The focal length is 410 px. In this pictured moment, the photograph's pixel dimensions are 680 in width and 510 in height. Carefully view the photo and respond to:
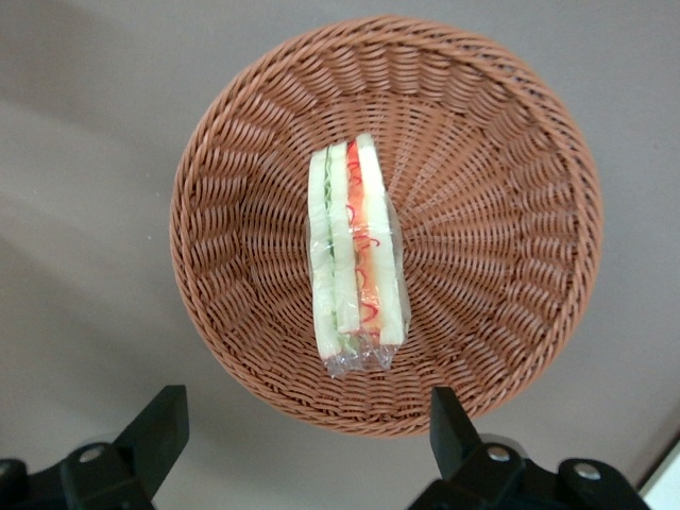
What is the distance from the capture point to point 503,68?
246 mm

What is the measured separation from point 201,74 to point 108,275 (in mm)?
191

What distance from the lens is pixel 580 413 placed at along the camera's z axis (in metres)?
0.361

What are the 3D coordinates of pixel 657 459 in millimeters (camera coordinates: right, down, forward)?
(280, 177, 366)

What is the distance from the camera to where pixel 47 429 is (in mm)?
414

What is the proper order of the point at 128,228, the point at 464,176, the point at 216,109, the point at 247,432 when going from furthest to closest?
1. the point at 247,432
2. the point at 128,228
3. the point at 464,176
4. the point at 216,109

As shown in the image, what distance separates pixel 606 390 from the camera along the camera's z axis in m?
0.353

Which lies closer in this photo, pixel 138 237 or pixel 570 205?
pixel 570 205

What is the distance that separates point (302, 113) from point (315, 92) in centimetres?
1.9

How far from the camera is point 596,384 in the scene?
352 millimetres

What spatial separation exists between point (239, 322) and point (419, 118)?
206 mm

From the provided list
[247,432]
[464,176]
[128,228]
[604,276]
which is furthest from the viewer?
[247,432]

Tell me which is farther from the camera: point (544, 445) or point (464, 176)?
point (544, 445)

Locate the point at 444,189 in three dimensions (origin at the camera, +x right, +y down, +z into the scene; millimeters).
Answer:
(75, -52, 303)

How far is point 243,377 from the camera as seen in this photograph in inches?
12.46

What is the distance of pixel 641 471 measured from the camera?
0.370 metres

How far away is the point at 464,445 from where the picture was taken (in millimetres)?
112

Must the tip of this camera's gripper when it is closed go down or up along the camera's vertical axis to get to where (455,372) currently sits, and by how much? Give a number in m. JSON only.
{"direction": "down", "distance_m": 0.036}

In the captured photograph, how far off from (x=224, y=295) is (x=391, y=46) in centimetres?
21.3

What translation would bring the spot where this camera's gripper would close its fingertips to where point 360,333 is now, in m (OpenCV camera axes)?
(0.022, -0.014, 0.057)

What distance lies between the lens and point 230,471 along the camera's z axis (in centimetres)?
40.9

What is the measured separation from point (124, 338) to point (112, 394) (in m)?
0.064

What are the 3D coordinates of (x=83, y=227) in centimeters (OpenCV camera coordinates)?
(-22.4, -2.8, 35.3)

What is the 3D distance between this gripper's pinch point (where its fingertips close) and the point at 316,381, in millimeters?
181

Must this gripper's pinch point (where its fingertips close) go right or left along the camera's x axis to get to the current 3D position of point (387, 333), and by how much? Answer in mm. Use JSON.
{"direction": "right", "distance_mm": 36}

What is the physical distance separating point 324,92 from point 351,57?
1.39 inches

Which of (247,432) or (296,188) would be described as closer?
(296,188)
